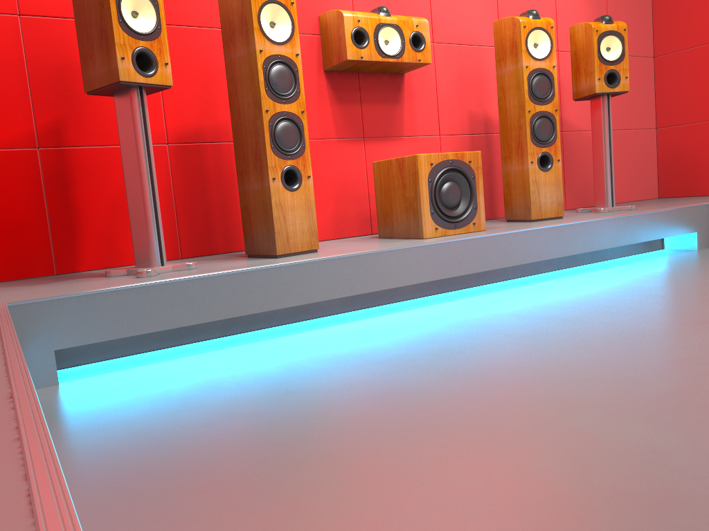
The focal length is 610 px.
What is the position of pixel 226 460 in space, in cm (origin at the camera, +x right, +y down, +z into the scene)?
(-23, 36, 112)

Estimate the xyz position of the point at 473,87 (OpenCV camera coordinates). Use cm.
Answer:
(68, -102, 351)

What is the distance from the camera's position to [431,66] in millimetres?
3349

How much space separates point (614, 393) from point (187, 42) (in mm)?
2243

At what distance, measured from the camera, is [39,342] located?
171 centimetres

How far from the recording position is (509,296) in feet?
8.18

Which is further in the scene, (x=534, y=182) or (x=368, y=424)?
(x=534, y=182)

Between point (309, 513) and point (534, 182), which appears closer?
point (309, 513)

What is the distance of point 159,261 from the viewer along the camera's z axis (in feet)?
7.03

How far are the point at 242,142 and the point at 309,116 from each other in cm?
68

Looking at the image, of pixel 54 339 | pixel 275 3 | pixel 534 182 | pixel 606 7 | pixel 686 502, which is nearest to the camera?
pixel 686 502

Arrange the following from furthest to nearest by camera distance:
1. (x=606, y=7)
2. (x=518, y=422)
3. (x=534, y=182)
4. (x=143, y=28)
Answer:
1. (x=606, y=7)
2. (x=534, y=182)
3. (x=143, y=28)
4. (x=518, y=422)

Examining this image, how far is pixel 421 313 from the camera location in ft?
7.55

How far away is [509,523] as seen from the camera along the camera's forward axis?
829 mm

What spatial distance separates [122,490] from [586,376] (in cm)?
100

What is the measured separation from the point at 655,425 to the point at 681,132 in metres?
3.80

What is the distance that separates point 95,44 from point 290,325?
3.84 feet

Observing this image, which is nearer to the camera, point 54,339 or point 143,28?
point 54,339

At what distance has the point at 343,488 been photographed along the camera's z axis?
0.97 m

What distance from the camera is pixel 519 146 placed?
311 cm

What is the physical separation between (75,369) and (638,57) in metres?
4.11

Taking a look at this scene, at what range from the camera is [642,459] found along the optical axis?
98cm

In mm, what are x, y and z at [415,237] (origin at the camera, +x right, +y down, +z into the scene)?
(263, -122, 2664)
